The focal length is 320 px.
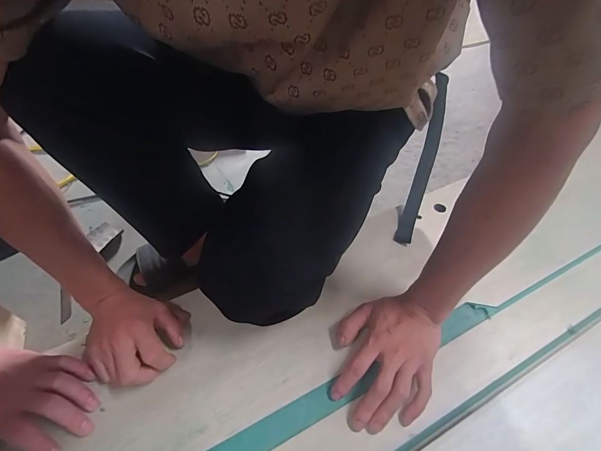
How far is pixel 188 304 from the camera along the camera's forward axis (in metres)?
0.45

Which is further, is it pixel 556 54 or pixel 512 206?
pixel 512 206

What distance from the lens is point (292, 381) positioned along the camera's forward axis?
38.3 cm

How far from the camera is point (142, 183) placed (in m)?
0.46

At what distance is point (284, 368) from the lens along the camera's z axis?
15.45 inches

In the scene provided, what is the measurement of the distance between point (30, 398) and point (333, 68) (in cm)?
44.2

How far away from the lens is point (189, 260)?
629mm

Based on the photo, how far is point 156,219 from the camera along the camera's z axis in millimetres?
476

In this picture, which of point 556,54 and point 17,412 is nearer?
point 556,54

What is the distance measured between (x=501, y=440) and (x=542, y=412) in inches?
2.24

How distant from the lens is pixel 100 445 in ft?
1.13

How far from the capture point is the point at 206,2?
21.2 centimetres

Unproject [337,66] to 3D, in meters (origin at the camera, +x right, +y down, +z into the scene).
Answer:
(0.031, -0.133, 0.272)

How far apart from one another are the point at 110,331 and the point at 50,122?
0.25m

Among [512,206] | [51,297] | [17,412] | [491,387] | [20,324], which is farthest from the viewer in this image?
[51,297]

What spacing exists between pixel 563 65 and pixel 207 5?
0.768 ft

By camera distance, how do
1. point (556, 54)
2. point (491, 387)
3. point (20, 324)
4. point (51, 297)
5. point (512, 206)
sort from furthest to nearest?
point (51, 297) > point (20, 324) > point (491, 387) > point (512, 206) > point (556, 54)

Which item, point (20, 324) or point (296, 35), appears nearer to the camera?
point (296, 35)

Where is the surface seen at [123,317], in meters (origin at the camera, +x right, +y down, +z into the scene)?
(-0.208, 0.108, 0.380)

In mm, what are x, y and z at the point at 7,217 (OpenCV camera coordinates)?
(-298, -8, 330)

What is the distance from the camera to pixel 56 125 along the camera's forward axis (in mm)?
376

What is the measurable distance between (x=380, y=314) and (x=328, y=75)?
0.27 metres

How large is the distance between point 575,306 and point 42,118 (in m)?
0.71
